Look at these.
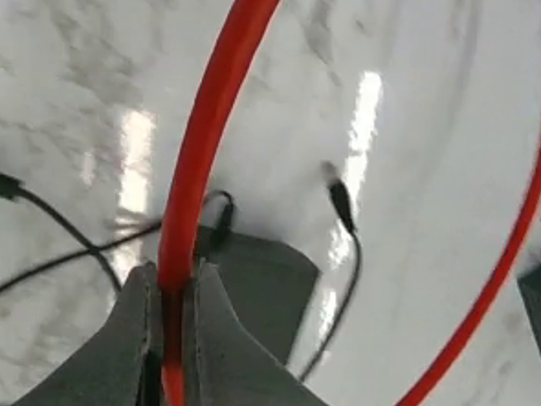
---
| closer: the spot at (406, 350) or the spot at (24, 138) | The spot at (24, 138) |
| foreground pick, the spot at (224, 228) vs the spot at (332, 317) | The spot at (224, 228) |
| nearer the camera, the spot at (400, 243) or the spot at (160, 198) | The spot at (160, 198) |
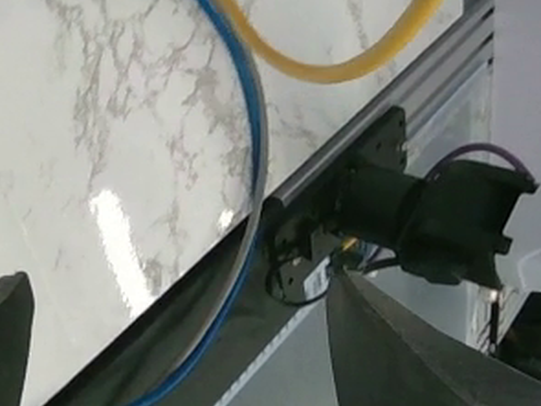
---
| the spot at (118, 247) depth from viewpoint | 420mm |
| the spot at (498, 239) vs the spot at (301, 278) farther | The spot at (301, 278) |
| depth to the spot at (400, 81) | 660mm |
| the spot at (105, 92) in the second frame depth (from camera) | 378mm |
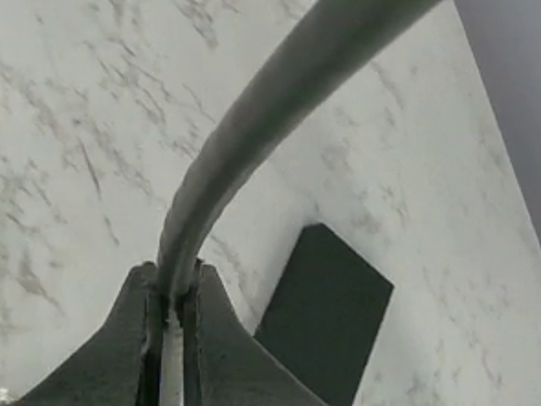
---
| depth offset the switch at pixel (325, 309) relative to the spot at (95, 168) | 81mm |
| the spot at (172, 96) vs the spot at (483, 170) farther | The spot at (483, 170) |
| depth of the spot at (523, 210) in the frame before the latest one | 506mm |
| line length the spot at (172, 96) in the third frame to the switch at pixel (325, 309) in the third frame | 218mm |
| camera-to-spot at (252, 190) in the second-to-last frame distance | 515mm |
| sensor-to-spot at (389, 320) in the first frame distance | 389mm |
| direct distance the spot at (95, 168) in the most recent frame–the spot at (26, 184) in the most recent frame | 57mm |
